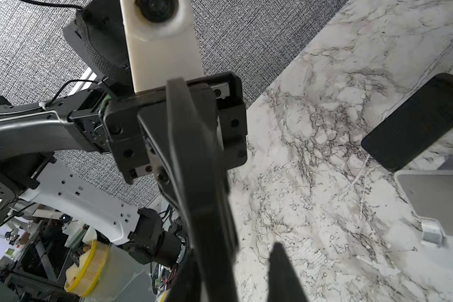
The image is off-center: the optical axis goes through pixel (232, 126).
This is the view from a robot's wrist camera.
<question>Give three numbers, x, y, z, in cm: the position of the dark phone relative to the camera, with axes x right, y down, z forward.</question>
<answer>(27.2, -0.1, 32.9)</answer>
